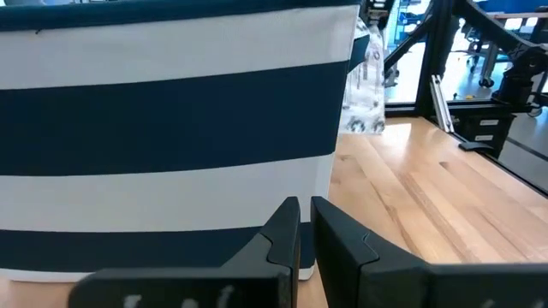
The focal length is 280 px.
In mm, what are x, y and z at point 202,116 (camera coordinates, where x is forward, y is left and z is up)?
(178, 47, 26)

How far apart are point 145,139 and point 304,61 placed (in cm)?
11.5

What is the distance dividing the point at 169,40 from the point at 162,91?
0.03 meters

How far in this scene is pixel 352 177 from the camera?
0.46 metres

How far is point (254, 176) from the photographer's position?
20.9cm

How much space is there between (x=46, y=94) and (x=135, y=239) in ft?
0.45

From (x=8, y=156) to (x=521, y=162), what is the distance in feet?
8.95

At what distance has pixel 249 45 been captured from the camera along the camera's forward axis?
6.19 inches

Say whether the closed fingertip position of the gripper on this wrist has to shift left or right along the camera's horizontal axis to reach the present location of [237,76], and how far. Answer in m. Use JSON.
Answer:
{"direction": "left", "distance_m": 0.033}

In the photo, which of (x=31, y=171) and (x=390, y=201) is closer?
(x=31, y=171)

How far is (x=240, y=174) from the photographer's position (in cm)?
20.7

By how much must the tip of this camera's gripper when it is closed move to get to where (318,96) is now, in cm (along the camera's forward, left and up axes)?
(7.0, -1.7, 5.8)

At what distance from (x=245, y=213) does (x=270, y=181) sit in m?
0.04

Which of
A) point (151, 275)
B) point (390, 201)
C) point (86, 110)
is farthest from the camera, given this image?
point (390, 201)

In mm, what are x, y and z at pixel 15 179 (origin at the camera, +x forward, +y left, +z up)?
(205, 195, -17)

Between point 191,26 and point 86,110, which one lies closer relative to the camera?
point 191,26

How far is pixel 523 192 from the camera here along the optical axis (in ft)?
1.33

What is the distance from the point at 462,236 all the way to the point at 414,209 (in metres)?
0.07

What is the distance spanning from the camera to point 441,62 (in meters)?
0.65

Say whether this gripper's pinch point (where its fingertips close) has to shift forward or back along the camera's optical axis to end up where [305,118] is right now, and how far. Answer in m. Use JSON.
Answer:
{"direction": "forward", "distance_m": 0.077}

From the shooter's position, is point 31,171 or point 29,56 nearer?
point 29,56

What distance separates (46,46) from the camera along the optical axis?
147mm

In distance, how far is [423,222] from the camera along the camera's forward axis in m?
0.36

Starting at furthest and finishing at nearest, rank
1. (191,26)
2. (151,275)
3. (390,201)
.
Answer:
1. (390,201)
2. (191,26)
3. (151,275)

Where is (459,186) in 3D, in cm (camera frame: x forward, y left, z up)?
(42.6, -28.4, -4.6)

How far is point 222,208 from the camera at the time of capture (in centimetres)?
22.4

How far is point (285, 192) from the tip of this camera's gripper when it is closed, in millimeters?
111
